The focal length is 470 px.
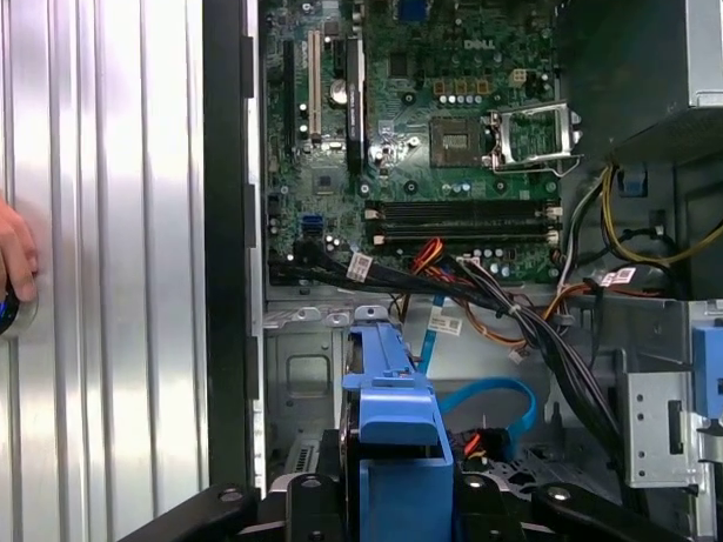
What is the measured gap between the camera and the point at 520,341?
0.383 m

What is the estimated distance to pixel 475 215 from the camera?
0.384 metres

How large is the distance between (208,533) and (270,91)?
0.363 metres

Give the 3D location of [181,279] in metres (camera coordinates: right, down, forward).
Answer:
(-0.156, 0.007, 0.402)

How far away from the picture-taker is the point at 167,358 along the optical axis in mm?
400

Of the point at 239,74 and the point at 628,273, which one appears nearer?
the point at 239,74

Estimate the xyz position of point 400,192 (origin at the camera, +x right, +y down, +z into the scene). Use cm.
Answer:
(3.2, -6.6, 39.1)

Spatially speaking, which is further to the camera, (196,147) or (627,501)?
(196,147)

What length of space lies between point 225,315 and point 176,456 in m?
0.241

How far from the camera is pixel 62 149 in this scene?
399 millimetres

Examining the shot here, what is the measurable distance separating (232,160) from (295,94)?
0.182 m

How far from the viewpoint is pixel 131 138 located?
40.2 cm

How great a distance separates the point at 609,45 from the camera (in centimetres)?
32.9

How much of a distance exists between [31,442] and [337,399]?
269mm

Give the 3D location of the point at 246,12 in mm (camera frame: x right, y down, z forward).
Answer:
(-58, -131, 234)

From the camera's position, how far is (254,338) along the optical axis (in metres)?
0.233

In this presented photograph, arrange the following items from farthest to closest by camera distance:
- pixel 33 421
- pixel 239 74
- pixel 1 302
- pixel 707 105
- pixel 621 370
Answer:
pixel 33 421 → pixel 1 302 → pixel 621 370 → pixel 707 105 → pixel 239 74

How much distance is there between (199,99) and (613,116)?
0.331 meters

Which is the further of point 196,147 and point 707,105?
point 196,147

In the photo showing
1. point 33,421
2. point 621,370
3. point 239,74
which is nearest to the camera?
point 239,74

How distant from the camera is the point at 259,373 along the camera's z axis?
23.4 cm

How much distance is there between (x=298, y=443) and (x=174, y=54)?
354 millimetres

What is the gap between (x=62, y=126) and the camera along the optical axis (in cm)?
39.9
